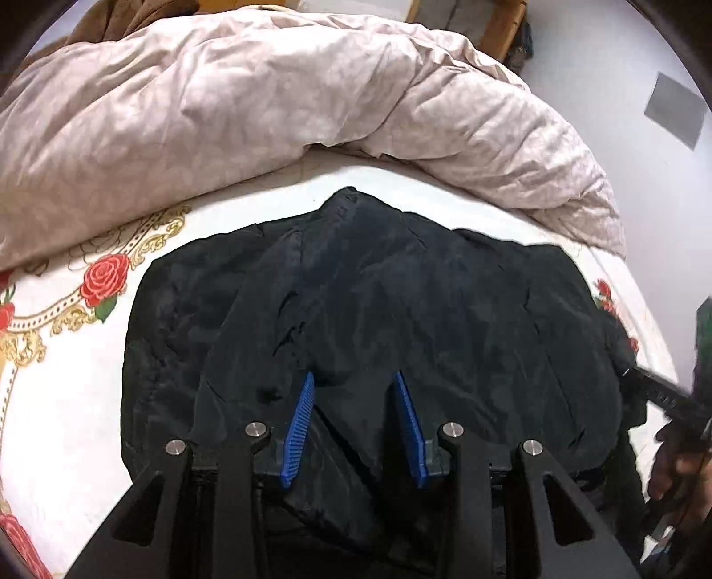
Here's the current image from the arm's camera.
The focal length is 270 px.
- Quick check: how far is the crumpled duvet seen at (267, 111) from the black jacket seen at (400, 311)? Use millimetres. Leave out the unit.
= 248
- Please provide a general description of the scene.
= A black garment or piece of dark fabric lies on a white sheet decorated with red roses and gold scrollwork, with a crumpled pale pink duvet behind it. Black gripper fingers with blue inner pads extend from the bottom of the view towards the fabric. At the right edge, a hand holds a black device against a background that includes a pale wall.
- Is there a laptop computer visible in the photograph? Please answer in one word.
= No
- How far from the camera would you say the black jacket seen at (400, 311) is? Use millimetres. Leave out the unit.
= 147
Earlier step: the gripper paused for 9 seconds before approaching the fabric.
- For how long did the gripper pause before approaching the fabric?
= 9 seconds
- what depth is the crumpled duvet seen at (267, 111) at
Use millimetres. Leave out the unit.
= 223
- What's the depth of point (523, 117) in this frame? Use millimetres. Leave out the unit.
= 322
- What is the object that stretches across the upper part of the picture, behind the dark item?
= It is a crumpled, pale pink duvet.
